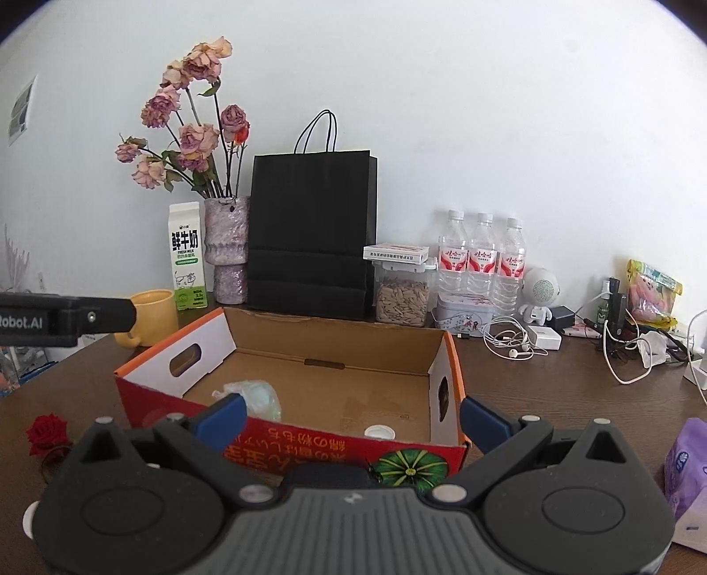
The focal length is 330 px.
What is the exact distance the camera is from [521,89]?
0.519m

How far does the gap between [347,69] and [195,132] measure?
36.7cm

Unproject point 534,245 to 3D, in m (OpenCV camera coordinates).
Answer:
(0.394, -0.162, 0.630)

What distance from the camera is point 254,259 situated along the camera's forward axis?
2.176ft

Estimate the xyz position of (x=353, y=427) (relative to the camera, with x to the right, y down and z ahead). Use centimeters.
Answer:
(-0.1, 11.4, 33.8)

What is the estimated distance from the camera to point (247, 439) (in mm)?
240

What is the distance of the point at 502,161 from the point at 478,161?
0.054m

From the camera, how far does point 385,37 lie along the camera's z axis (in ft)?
1.768

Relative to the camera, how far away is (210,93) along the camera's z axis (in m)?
0.421

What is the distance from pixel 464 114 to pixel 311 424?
65.7 cm

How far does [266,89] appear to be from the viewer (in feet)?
2.078

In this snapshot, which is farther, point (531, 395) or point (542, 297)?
point (542, 297)

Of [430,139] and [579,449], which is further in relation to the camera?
[430,139]

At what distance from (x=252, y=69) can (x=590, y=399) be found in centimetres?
98.1

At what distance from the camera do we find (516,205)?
61.3cm

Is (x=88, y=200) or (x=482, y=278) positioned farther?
(x=88, y=200)

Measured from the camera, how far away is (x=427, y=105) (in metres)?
0.583
